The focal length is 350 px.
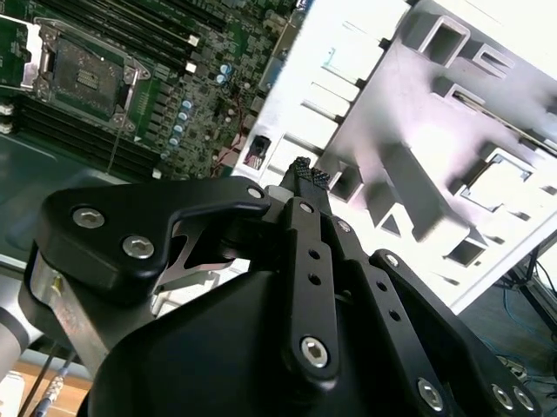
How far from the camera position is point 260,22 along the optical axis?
0.944 ft

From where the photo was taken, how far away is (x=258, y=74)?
310mm

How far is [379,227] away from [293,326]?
31.5 cm

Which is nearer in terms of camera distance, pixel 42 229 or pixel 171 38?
pixel 42 229

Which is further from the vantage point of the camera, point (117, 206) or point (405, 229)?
point (405, 229)

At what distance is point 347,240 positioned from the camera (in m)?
0.12

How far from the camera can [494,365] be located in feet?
0.28

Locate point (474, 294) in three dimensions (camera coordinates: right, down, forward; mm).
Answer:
(273, 122, 473)

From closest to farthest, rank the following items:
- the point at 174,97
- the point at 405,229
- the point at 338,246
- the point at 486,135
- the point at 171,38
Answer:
the point at 338,246
the point at 171,38
the point at 174,97
the point at 486,135
the point at 405,229

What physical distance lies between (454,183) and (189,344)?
1.251 ft

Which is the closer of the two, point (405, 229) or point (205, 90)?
point (205, 90)

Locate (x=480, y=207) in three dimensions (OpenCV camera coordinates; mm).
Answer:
(224, 0, 376)

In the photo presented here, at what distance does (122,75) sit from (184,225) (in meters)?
0.28

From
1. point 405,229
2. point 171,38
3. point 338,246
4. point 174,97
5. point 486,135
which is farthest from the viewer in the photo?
point 405,229

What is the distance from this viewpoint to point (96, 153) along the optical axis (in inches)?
13.96

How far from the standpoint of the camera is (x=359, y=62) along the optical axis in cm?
32.0

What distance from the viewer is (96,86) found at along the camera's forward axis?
319 mm

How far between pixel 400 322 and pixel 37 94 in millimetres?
374

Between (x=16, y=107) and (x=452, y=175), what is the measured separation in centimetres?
44.4

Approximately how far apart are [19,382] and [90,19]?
32.12 inches

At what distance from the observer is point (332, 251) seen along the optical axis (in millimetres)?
113

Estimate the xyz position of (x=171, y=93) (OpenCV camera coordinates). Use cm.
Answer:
(-9.8, -10.6, 32.1)

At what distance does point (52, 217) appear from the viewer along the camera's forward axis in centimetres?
7.0
